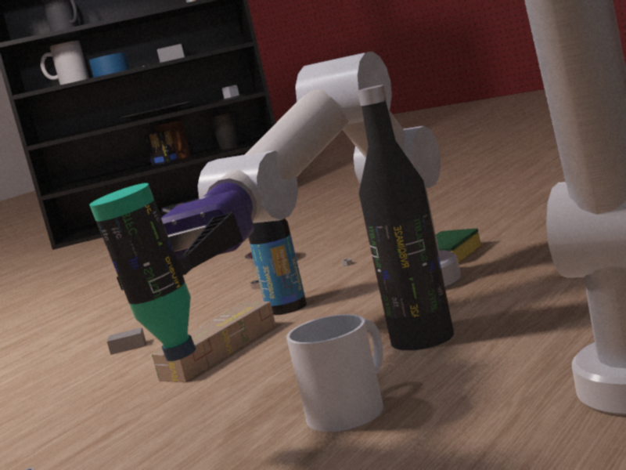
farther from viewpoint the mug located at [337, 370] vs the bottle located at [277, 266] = the bottle
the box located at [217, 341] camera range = 115 centimetres
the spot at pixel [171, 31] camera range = 259 centimetres
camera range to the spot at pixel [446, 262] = 124 centimetres
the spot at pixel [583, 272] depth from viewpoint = 77 centimetres
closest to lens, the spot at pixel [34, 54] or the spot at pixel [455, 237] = the spot at pixel [455, 237]
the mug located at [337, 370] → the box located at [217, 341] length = 33 centimetres
